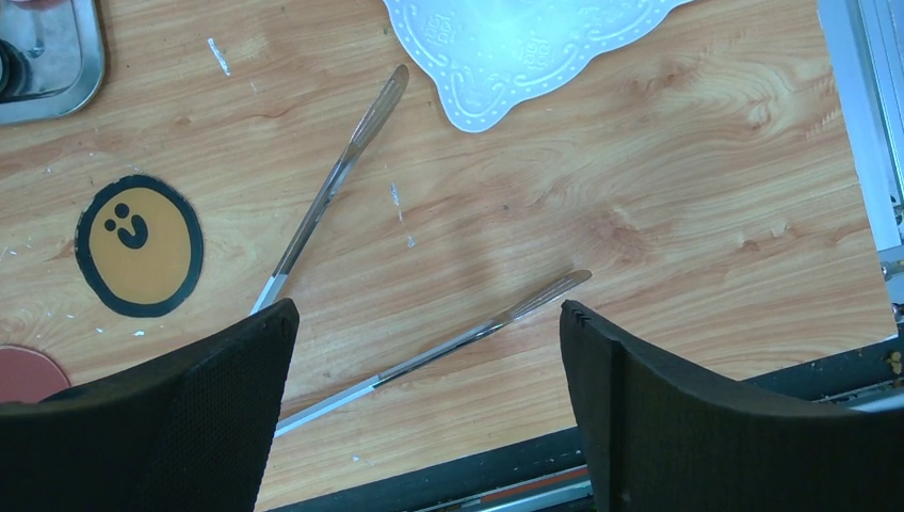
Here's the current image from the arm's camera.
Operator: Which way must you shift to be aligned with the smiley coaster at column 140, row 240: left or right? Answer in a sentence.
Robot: Relative to the end effector, the smiley coaster at column 140, row 240 falls on the left.
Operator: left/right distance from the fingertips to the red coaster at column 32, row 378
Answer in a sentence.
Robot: The side offset from the fingertips to the red coaster at column 32, row 378 works out to 26.8cm to the left.
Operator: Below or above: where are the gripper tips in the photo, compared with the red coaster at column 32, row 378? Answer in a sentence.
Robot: The gripper tips appear above the red coaster at column 32, row 378 in the photo.
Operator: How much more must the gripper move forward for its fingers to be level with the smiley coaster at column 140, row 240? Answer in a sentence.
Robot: The fingertips would come level with the smiley coaster at column 140, row 240 after a forward move of 11.5cm.
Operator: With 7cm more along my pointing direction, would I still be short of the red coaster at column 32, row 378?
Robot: nope
